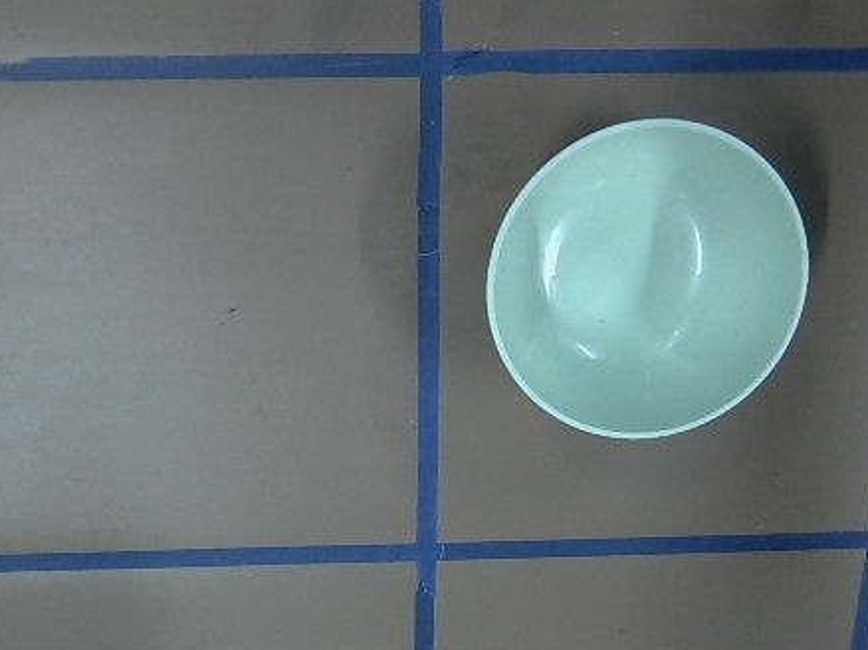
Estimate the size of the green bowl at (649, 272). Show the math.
Actual size ≈ 13.4 cm
Edge pixels: (488, 278), (807, 278)
Size in pixels = 807 - 488 = 319 px
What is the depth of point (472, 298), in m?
0.441
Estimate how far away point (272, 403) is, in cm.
45.2
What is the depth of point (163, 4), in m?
0.397
